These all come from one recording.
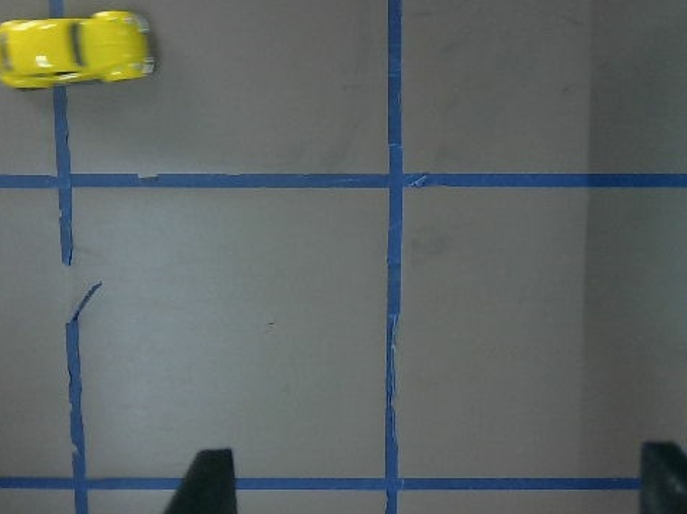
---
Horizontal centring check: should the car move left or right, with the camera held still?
right
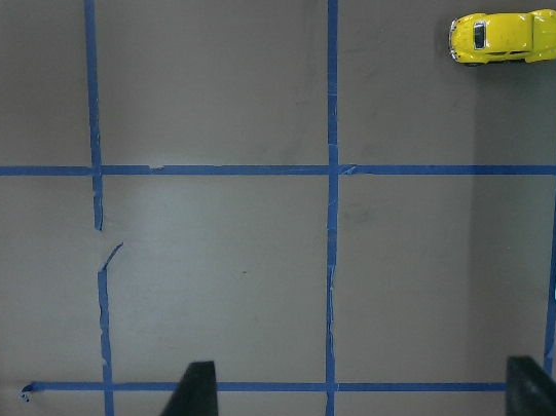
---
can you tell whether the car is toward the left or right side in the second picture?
right
